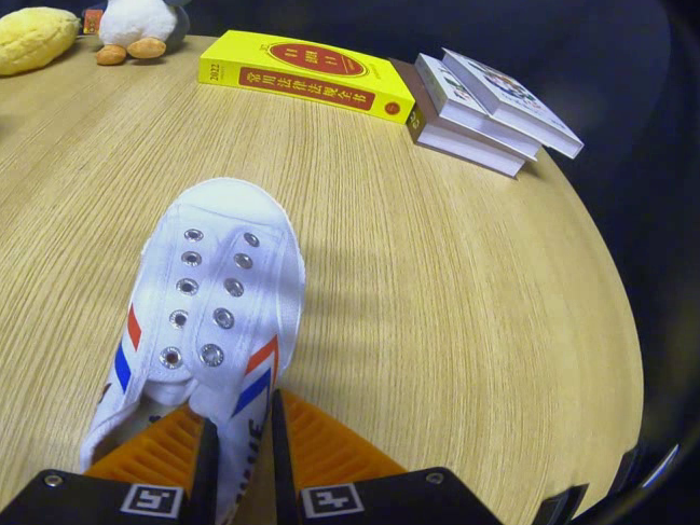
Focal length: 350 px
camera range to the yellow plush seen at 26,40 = 224 mm.
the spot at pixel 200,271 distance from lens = 138 mm.
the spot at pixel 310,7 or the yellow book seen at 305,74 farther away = The spot at pixel 310,7.
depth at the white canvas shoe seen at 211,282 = 138 mm.
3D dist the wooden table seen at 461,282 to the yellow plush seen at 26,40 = 614 mm.
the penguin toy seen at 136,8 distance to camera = 284 mm.
